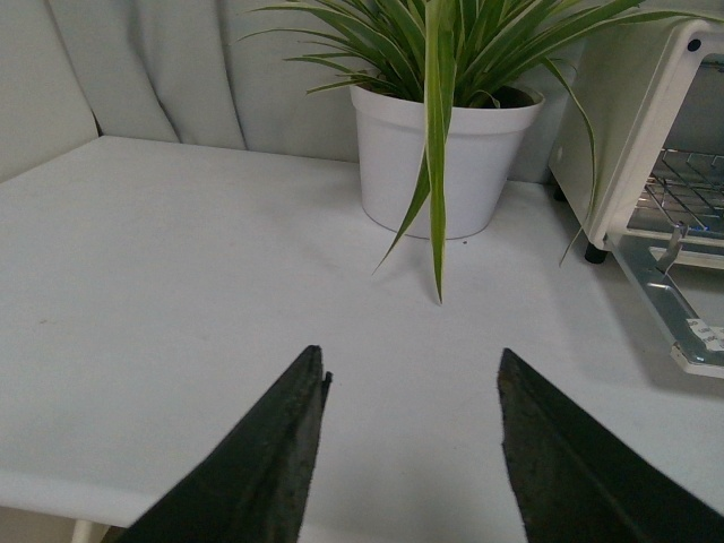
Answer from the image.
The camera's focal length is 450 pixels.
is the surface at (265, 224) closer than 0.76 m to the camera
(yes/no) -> yes
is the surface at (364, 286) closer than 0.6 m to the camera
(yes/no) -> yes
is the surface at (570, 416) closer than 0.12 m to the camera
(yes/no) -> yes
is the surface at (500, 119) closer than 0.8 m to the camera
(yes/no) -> yes
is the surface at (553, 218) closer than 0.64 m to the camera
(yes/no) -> yes
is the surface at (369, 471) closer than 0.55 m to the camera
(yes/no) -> yes
